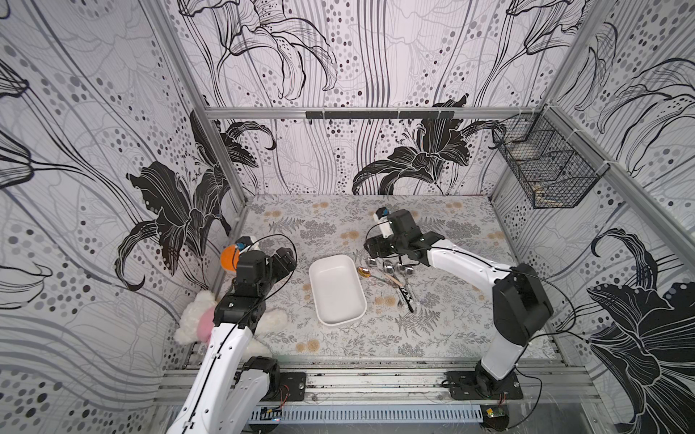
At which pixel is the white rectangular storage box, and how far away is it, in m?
(338, 290), 0.940 m
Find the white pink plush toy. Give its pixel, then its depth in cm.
(199, 318), 77.8 cm
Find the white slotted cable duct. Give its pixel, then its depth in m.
(426, 412), 0.716 m
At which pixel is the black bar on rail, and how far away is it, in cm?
(310, 115), 92.4 cm
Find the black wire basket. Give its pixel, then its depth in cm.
(547, 157), 91.1 cm
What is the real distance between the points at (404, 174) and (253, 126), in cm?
64.7
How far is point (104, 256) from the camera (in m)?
0.587
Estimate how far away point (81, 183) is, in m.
0.533
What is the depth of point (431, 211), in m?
1.189
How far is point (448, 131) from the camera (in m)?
1.031
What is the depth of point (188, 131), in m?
0.875
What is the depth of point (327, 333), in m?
0.853
